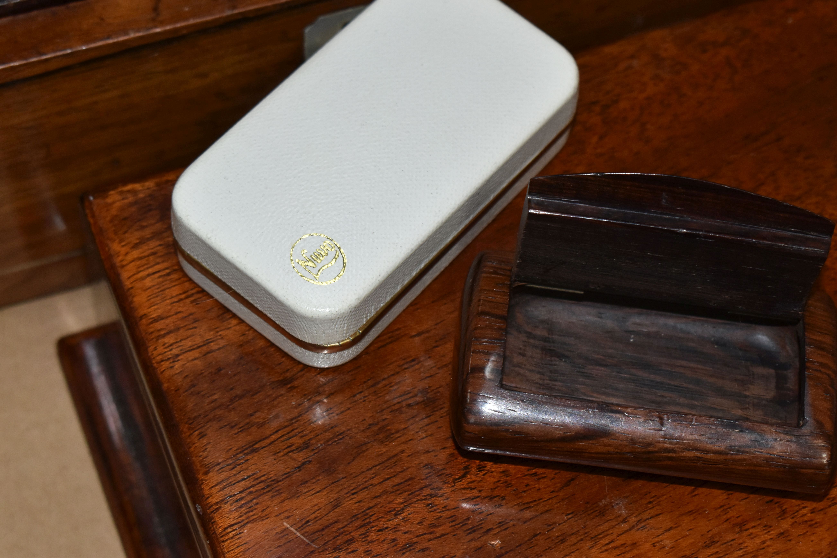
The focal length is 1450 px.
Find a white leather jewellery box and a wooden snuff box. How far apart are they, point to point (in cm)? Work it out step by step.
White leather jewellery box: pixel (374, 164), depth: about 32.4 cm
Wooden snuff box: pixel (656, 335), depth: about 32.2 cm
Gap across the image: about 7.3 cm
Depth gap = 32.4 - 32.2 = 0.2 cm
Distance = sqrt(gap across the image^2 + depth gap^2) = sqrt(7.3^2 + 0.2^2) = 7.3 cm
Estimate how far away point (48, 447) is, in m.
0.416
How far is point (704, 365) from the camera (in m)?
0.320
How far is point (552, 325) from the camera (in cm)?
32.1
